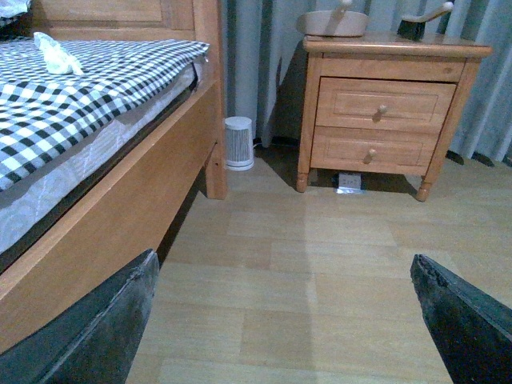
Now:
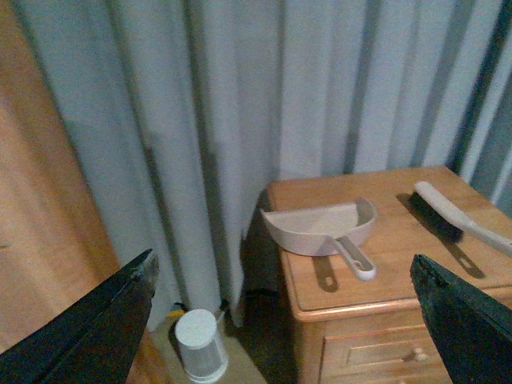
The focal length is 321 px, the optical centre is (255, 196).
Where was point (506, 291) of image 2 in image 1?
out of view
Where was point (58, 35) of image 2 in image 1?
out of view
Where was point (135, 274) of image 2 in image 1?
on the gripper
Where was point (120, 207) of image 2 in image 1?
hidden
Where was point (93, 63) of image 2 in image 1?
out of view
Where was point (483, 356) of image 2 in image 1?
on the gripper
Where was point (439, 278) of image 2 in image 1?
on the gripper
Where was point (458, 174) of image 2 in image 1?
out of view
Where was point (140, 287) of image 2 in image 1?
on the gripper
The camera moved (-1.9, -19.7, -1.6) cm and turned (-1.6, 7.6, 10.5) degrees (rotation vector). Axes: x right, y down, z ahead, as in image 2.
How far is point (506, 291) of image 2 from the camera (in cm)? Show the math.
In image 1: out of view, so can't triangulate
Depth ≈ 51.5 cm
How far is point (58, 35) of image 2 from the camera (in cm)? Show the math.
In image 1: out of view, so can't triangulate
Depth ≈ 52.5 cm
